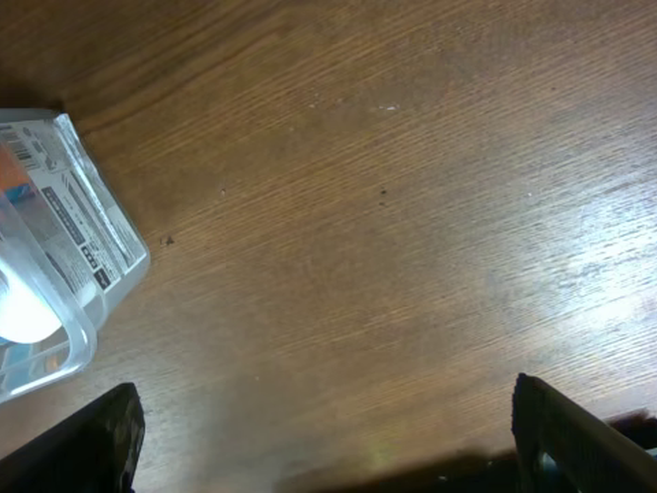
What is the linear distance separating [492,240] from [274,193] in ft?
0.429

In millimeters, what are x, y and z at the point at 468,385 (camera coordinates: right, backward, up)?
(93, -300, -93)

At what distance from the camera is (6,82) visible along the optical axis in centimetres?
24.5

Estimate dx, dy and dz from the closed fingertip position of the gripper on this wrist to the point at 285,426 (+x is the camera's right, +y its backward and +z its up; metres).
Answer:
(-0.027, -0.225, -0.096)

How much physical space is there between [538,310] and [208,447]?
0.827 ft

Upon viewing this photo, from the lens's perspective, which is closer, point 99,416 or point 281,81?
point 99,416

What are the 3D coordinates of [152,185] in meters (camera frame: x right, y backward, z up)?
(-0.106, -0.262, 0.037)

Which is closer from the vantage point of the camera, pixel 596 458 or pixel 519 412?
pixel 596 458

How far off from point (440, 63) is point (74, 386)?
32.7cm

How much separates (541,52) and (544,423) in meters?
0.208

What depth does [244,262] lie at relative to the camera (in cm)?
27.7

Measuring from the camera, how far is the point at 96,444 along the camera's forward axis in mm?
74

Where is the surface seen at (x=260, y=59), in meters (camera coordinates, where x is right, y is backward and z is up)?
(-0.037, -0.236, 0.100)

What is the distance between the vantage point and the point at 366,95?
0.787ft

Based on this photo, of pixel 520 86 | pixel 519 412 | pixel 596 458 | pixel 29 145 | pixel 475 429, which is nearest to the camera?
pixel 596 458

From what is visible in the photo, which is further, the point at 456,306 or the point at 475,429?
the point at 475,429

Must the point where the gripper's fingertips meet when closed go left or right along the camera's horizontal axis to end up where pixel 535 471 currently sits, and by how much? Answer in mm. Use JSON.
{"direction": "right", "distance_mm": 44}

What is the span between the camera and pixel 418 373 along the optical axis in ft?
0.979

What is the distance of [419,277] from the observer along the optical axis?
0.275 metres

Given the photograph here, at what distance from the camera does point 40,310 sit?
18.5cm

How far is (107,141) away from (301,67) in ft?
0.399

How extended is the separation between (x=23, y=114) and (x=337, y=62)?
16.2 cm

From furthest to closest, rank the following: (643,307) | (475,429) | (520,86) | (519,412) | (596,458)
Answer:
(475,429) → (643,307) → (520,86) → (519,412) → (596,458)

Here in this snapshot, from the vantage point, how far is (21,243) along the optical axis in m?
0.176

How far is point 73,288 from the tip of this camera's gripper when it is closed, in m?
0.150

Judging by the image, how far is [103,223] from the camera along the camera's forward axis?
0.771 feet

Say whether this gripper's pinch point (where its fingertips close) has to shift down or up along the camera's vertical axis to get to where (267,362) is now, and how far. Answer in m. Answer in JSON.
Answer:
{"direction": "down", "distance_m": 0.044}
